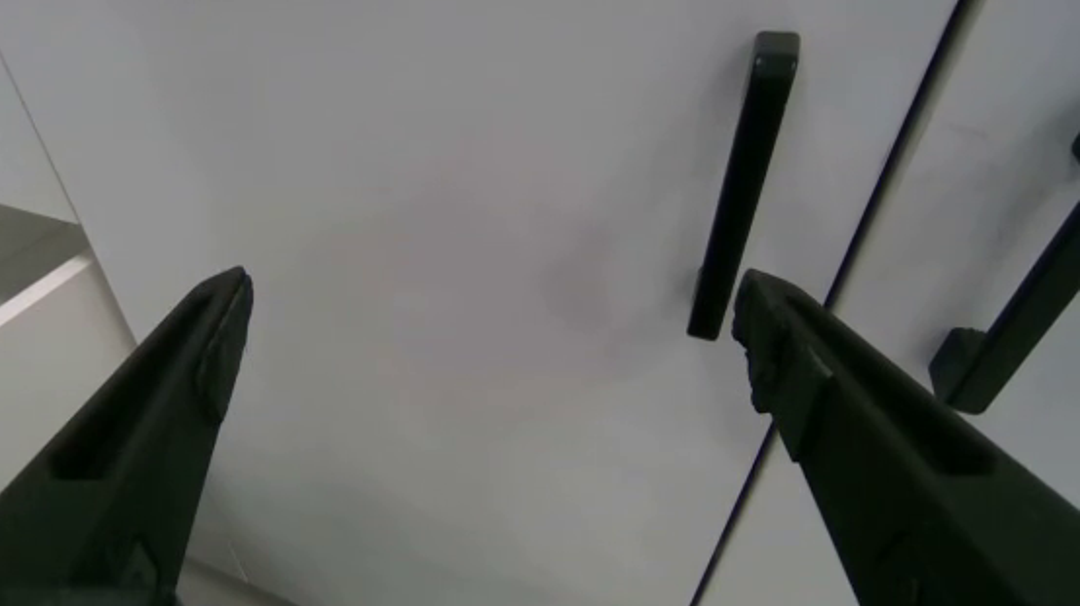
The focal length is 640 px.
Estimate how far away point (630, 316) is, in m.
0.26
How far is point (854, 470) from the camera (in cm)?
8.7
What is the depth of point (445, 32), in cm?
22.4
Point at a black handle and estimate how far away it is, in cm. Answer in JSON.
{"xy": [774, 57], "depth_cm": 17.7}
